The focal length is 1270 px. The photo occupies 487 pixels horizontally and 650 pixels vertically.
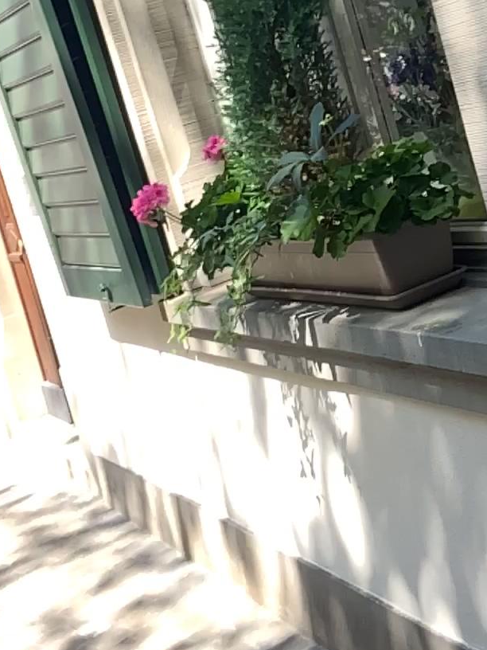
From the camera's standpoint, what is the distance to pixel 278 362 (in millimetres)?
2800

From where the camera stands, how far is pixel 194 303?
2698 mm

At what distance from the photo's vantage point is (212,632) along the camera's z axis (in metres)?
3.50

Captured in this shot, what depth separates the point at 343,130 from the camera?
8.69 ft

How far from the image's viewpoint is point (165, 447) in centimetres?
401

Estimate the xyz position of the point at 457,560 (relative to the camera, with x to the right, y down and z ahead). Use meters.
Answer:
(0.40, 0.44, 2.42)

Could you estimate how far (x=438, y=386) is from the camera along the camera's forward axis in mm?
2296

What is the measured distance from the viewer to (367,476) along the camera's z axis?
8.75 ft

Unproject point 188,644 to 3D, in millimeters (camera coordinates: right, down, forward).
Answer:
(-137, 823, 3478)

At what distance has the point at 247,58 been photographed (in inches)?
101

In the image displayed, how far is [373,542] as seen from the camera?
274cm

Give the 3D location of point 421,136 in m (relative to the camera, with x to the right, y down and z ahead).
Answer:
(0.38, -0.40, 2.67)
